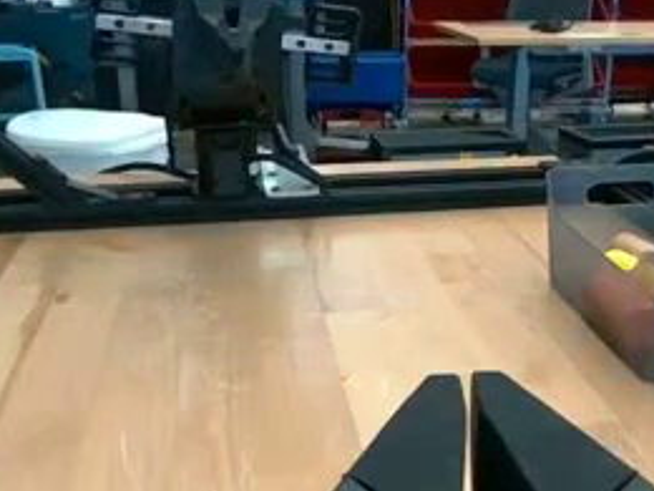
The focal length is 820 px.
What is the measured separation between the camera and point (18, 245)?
0.703 m

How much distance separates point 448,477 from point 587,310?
0.488 meters

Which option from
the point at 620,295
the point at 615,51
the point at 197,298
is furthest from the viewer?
the point at 615,51

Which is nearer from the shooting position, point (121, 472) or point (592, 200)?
point (121, 472)

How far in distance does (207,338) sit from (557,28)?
3.242 metres

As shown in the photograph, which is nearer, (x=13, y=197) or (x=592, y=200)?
(x=592, y=200)

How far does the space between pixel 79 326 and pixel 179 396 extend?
0.407 ft

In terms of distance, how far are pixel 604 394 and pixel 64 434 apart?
0.964 ft

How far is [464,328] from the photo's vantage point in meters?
0.533

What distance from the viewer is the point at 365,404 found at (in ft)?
1.473

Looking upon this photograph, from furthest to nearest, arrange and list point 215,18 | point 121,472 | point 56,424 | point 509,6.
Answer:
point 509,6
point 215,18
point 56,424
point 121,472

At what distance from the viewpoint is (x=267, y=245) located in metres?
0.691

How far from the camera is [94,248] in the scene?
0.693 m

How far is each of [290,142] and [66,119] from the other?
5.505 ft

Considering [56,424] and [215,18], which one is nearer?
[56,424]

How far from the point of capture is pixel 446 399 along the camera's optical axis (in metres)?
0.093

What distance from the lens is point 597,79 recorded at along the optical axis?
3.742 meters

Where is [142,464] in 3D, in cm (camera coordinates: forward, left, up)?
(40.3, 9.0, -10.7)

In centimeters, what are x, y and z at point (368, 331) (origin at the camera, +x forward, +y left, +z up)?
(53.3, -2.8, -5.6)

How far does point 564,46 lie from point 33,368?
117.66 inches

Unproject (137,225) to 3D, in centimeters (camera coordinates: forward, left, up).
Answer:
(74.3, 16.8, 1.8)

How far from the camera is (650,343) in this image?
0.453 m

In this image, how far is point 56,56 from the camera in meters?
2.783
